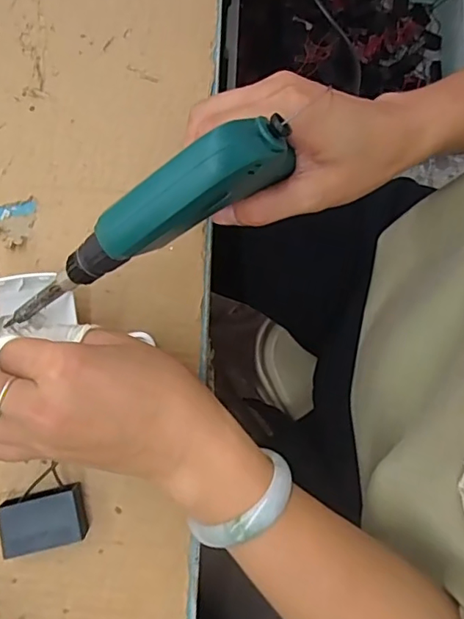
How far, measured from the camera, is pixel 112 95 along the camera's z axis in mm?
349

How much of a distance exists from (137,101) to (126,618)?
0.33m

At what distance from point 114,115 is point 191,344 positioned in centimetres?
16.6

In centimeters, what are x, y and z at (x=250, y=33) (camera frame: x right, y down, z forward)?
(3.9, -58.3, 105.0)

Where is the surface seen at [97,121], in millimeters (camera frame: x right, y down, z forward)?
(-94, -132, 347)

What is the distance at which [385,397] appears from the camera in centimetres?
38.1

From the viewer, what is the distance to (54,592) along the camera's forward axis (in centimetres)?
34.3

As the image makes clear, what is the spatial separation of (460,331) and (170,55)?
255 mm

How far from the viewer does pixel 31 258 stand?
34.4cm

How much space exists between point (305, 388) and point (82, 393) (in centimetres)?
38.9

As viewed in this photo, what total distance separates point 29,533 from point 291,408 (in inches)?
14.32

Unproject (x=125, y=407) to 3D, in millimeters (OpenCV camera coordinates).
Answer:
(-52, 45, 258)

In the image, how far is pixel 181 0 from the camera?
35.3 centimetres

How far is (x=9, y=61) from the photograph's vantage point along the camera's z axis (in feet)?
1.12

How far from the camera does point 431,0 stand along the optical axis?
1.10 m

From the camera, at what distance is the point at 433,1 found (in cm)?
109.8

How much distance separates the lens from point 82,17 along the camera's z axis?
0.34m
